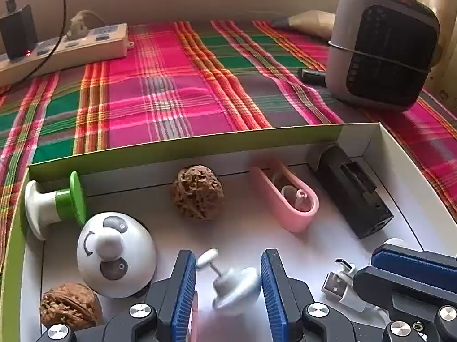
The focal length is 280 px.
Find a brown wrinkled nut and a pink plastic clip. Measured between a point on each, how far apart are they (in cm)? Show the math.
Brown wrinkled nut: at (196, 191), depth ≈ 13.7 cm
Pink plastic clip: at (293, 219), depth ≈ 14.8 cm
Gap across the image ≈ 5.4 cm
Depth gap = 14.8 - 13.7 = 1.1 cm
Total distance = √(gap across the image² + depth gap²) = √(5.4² + 1.1²) = 5.5 cm
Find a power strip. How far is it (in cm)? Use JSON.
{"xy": [104, 43], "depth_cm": 27.5}
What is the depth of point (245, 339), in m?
0.12
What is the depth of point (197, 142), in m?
0.15
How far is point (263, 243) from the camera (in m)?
0.15
